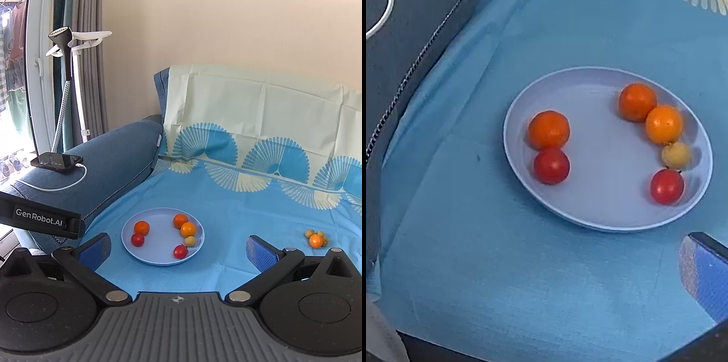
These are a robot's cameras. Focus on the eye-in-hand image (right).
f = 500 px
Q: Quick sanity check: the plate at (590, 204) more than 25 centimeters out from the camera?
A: Yes.
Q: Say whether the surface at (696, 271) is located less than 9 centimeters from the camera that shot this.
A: No.
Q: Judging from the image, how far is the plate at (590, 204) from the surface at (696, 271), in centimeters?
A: 29.1
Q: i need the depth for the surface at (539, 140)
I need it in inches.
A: 17.3
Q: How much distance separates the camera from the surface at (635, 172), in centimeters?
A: 44.9
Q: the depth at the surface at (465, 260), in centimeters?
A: 38.8
